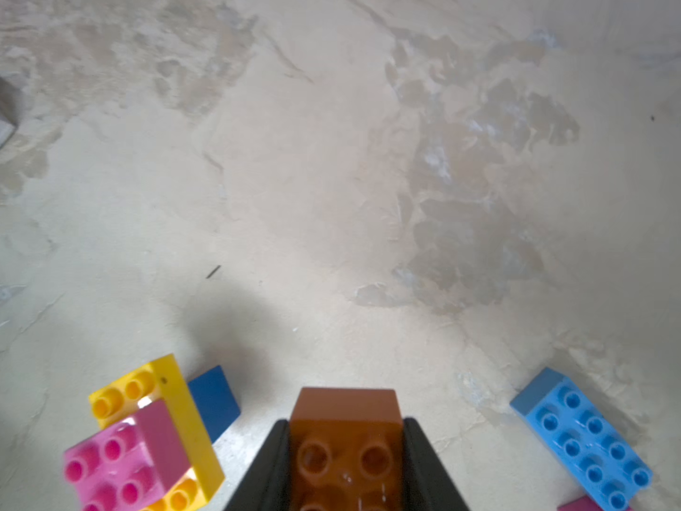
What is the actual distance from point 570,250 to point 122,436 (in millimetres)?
249

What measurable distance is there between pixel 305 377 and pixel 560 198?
0.191 meters

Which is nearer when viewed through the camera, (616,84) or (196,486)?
(196,486)

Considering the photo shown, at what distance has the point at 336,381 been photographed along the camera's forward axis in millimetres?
197

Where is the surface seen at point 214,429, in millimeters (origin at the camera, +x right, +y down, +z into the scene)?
(-69, 88, 173)

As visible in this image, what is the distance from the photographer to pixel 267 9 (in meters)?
0.223

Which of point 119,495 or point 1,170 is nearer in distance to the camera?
point 119,495

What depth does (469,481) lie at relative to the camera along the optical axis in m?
0.187

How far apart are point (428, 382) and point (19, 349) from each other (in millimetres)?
265

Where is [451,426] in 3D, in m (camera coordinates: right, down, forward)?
(0.067, 0.097, 0.190)

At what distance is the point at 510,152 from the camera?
7.99 inches

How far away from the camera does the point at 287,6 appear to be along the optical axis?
22.2 centimetres

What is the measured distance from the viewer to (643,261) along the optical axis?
0.191 metres

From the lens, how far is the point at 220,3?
225 millimetres

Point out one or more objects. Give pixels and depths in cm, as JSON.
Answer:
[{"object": "brown brick", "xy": [345, 462], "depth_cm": 8.3}]

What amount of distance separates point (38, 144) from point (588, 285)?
37.2cm

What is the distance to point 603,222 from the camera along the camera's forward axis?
0.195 m

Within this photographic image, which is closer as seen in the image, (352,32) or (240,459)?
(240,459)
